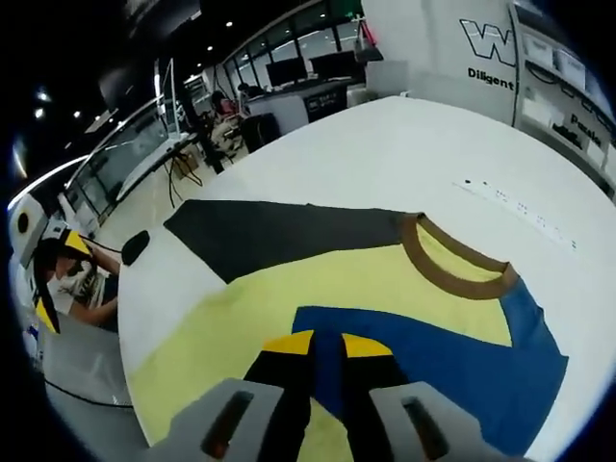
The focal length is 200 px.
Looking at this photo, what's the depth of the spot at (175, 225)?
34.0 centimeters
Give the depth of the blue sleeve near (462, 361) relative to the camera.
10.8 centimeters
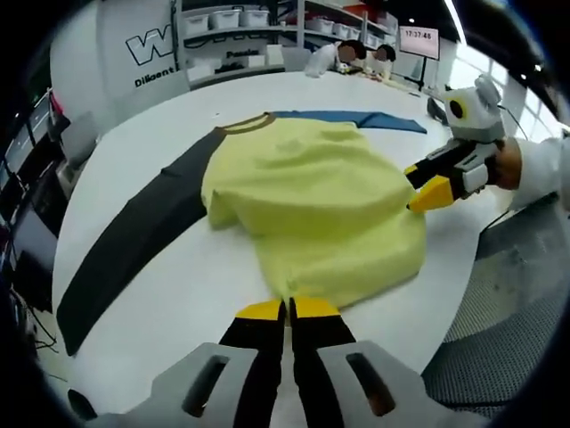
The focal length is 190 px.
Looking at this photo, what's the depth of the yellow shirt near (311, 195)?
17.3 centimeters
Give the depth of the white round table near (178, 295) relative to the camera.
13.8 centimeters
